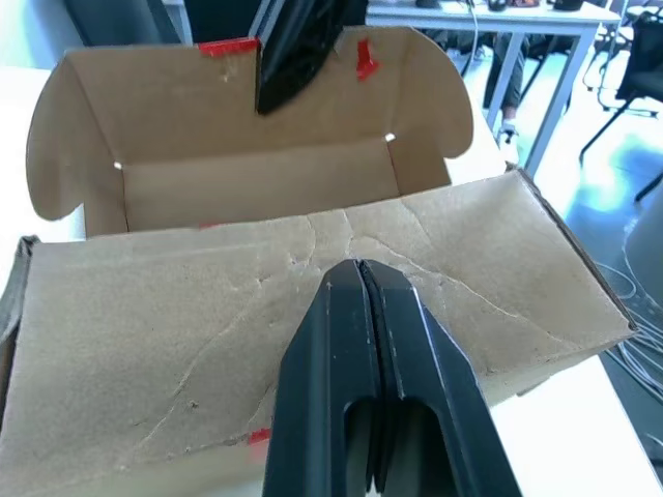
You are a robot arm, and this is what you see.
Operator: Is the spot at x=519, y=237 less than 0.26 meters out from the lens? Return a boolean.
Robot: true
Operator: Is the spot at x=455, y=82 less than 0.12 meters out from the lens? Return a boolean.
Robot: false
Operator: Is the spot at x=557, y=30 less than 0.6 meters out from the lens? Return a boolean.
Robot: false
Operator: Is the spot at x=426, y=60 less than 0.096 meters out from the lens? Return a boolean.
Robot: false
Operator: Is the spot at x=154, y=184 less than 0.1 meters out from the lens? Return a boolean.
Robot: false
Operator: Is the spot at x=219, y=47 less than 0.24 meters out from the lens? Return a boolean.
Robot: true
